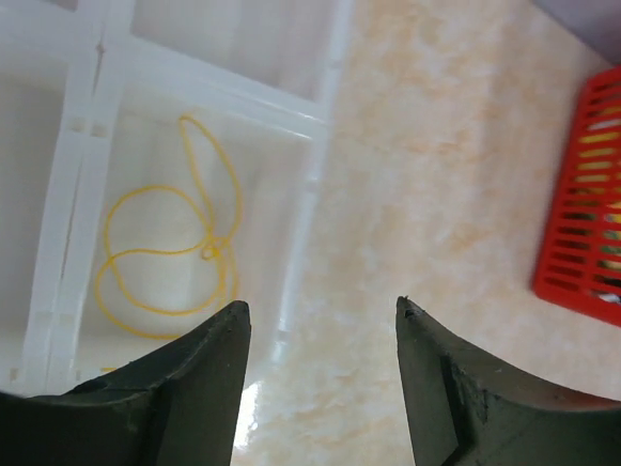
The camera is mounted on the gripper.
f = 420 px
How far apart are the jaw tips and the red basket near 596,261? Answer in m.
0.378m away.
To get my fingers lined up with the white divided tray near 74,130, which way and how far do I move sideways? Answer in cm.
About 11.1cm left.
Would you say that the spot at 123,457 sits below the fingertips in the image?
Yes.
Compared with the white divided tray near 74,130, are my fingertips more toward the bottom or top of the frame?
The fingertips are closer to the bottom edge than the white divided tray near 74,130.
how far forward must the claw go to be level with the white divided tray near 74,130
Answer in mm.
I'd say 80mm.
